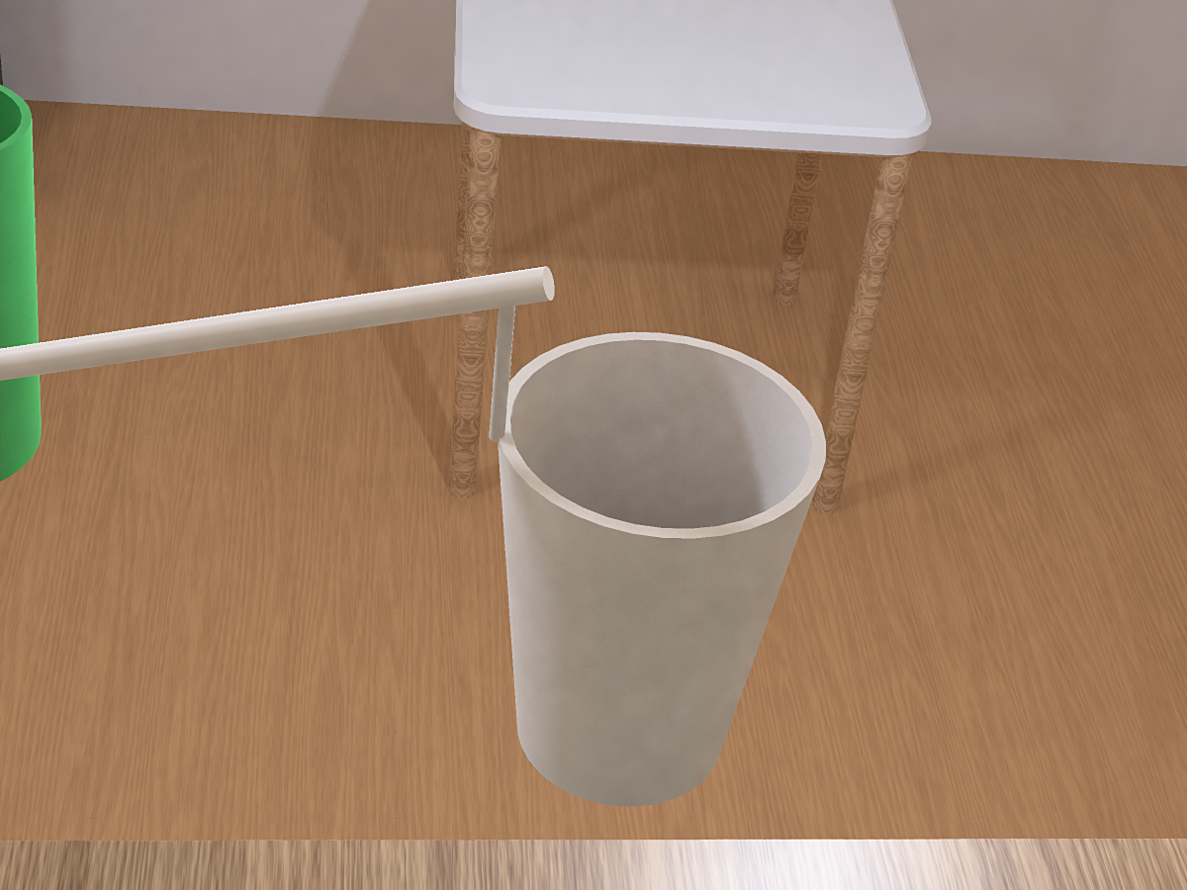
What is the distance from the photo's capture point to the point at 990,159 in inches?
110.79

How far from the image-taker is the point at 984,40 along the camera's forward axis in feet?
8.909

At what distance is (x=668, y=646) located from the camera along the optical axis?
0.450 metres

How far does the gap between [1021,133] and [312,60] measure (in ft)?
3.070

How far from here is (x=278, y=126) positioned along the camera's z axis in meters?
2.718

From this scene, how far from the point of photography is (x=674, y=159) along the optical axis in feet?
8.991

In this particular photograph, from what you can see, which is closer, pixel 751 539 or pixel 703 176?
pixel 751 539

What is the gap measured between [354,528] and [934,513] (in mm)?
606

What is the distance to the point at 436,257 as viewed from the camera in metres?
2.514

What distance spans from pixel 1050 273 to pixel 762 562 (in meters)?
2.242

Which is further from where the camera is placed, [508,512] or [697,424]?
[697,424]

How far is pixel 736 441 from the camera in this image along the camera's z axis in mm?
484

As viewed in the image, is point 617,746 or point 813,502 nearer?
point 617,746

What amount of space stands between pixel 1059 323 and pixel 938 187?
31.3 cm

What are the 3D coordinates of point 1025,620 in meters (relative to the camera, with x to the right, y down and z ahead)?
(0.430, 0.175, 2.103)

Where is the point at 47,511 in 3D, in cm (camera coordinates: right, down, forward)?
(-54.2, 6.6, 210.0)

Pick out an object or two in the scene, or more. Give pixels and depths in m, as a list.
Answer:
- cup [636,598]: 0.439 m

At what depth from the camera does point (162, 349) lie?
0.445m
